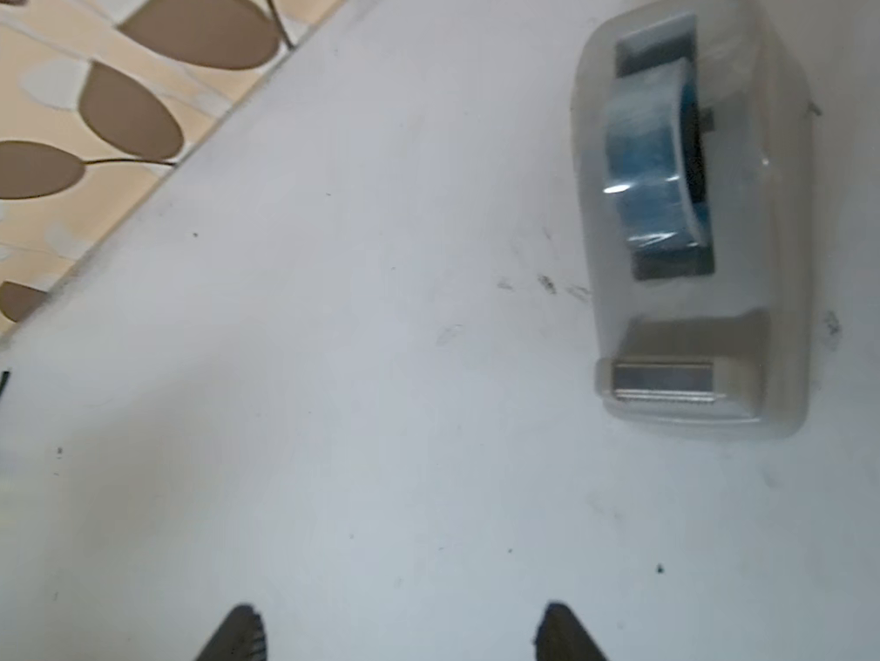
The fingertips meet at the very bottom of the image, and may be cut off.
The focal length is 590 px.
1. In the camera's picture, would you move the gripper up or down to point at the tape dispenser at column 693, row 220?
Shift up, then it points at the tape dispenser at column 693, row 220.
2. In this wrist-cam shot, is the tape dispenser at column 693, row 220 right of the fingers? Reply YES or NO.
YES
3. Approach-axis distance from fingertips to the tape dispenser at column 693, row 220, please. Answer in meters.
Approximately 0.087 metres.
